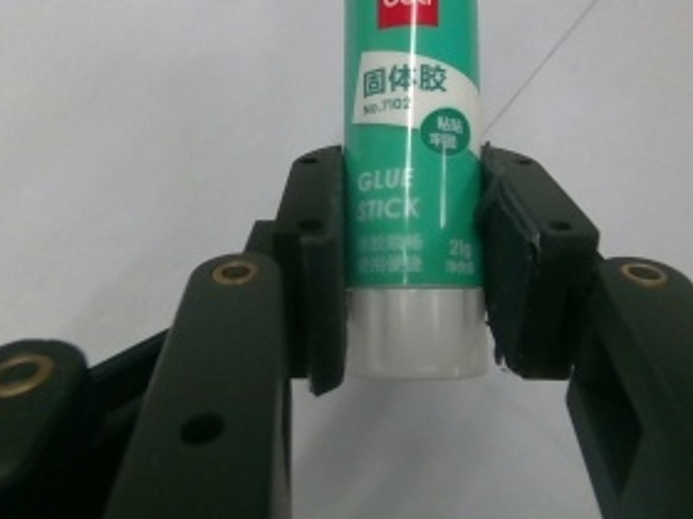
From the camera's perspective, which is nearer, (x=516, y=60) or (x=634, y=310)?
(x=634, y=310)

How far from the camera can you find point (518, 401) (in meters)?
0.135

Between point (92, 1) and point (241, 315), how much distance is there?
147mm

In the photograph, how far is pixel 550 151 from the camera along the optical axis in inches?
6.04

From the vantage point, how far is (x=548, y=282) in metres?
0.072

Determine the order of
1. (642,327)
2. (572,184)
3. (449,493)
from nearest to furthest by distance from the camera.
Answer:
(642,327), (449,493), (572,184)

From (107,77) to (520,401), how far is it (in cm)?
14.7

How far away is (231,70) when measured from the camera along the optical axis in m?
0.160

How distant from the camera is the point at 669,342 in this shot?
0.195 feet

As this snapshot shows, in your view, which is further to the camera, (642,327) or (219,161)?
(219,161)

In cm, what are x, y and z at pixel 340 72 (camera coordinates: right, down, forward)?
(-0.2, -5.6, 16.0)

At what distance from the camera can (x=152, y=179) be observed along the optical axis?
0.151 metres

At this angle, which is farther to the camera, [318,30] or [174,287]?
[318,30]

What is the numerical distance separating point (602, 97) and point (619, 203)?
0.035 m

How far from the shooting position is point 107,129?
15.4 cm

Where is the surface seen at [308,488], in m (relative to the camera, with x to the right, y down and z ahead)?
(-0.009, 0.055, 0.130)

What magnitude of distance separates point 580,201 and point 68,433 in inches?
5.41

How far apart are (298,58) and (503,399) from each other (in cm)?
11.4

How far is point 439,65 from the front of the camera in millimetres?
82

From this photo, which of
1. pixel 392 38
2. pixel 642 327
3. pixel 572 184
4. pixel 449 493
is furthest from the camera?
pixel 572 184

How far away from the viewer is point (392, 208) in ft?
0.264

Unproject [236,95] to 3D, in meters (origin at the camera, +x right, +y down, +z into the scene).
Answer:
(-0.032, -0.048, 0.158)

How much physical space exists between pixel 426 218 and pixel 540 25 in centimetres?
12.0
